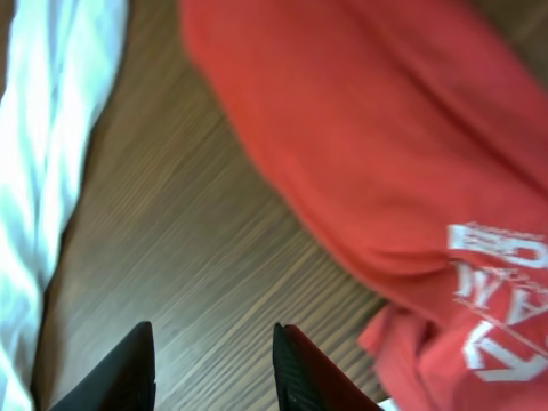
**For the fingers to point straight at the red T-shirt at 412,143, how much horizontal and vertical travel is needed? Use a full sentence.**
The in-plane displacement between the gripper axis and the red T-shirt amounts to 4.4 inches to the right and 0.5 inches up.

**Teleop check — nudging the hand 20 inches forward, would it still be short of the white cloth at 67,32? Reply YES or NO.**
NO.

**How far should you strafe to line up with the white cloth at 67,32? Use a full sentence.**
The left/right gap between the gripper fingers and the white cloth at 67,32 measures 5.6 inches to the left.

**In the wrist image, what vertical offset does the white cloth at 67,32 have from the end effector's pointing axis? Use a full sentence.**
From the hand camera's perspective, the white cloth at 67,32 is offset from the gripper centerline by 2.9 inches up.

